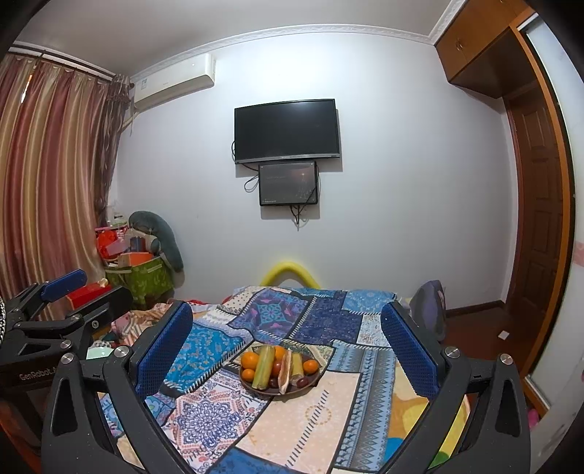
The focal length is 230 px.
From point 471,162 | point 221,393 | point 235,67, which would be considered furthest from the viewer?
point 235,67

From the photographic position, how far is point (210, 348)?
0.556m

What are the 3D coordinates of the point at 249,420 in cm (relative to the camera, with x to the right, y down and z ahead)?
(-7.1, 35.4, 34.0)

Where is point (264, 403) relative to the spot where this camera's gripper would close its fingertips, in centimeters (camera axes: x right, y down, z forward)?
(-4.5, 30.9, 26.3)

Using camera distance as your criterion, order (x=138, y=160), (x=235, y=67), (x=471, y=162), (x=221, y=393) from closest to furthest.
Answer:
(x=221, y=393), (x=471, y=162), (x=235, y=67), (x=138, y=160)

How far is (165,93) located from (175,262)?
4.872ft

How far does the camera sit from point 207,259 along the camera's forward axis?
172.0 centimetres

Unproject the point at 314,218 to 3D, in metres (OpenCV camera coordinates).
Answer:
(0.198, -0.157, 1.551)

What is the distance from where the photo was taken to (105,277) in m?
1.367

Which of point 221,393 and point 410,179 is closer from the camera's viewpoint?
point 221,393

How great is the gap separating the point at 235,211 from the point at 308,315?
3.533ft

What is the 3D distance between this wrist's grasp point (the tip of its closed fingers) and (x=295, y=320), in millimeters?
665

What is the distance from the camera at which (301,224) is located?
1573 millimetres

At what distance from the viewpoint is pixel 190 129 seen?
5.155 feet

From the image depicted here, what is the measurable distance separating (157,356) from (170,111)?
214.5 centimetres

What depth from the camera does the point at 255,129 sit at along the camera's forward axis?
143.3cm

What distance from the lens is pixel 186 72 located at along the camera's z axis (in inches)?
52.61

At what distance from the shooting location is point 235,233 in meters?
1.653

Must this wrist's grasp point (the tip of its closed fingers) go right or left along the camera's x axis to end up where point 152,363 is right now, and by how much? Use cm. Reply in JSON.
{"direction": "left", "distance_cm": 5.5}

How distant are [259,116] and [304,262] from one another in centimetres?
110.3

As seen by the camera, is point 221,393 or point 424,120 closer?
point 221,393

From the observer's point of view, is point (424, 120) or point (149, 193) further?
point (149, 193)

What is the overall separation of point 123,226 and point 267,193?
55.05 inches

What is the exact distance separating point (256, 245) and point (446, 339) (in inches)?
64.51

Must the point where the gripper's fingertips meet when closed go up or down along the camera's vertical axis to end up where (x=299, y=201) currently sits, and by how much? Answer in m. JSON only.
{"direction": "up", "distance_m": 0.301}

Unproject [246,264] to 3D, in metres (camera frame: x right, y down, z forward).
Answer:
(-0.295, 0.175, 1.682)

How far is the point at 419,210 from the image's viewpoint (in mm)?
1414
